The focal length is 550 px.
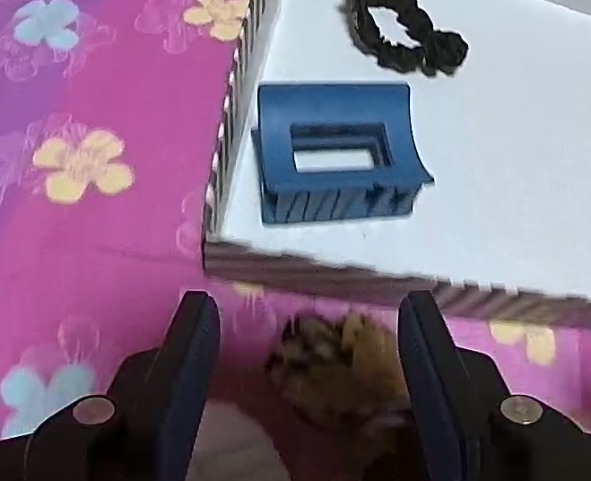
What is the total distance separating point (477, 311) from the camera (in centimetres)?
20.5

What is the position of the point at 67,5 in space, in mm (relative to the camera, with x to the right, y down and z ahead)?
(-123, -121, 257)

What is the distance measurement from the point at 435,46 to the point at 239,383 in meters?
0.186

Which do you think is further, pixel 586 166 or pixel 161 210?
pixel 586 166

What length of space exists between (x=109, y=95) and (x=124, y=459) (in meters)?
0.198

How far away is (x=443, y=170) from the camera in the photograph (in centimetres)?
24.4

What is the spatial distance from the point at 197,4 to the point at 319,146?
111 millimetres

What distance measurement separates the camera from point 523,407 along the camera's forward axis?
0.267 feet

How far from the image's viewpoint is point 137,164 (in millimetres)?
226

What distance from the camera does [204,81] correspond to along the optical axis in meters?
0.250

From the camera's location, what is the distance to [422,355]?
0.100 metres

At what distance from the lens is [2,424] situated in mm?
173

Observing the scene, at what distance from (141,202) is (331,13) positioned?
146mm

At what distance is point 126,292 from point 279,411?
7.1cm

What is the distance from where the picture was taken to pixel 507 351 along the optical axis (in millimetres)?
213

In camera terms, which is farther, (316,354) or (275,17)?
(275,17)

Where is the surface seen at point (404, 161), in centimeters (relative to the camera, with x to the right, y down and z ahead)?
(4.3, -3.0, 21.3)

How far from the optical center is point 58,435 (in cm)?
7.7

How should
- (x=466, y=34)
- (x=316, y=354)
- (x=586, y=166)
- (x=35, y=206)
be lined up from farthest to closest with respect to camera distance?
(x=466, y=34)
(x=586, y=166)
(x=35, y=206)
(x=316, y=354)

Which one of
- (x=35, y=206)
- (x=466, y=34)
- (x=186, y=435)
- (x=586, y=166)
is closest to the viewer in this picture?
(x=186, y=435)

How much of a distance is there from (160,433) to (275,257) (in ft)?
0.330

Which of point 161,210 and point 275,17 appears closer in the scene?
point 161,210

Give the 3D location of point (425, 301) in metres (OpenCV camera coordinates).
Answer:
(0.027, 0.013, 0.114)
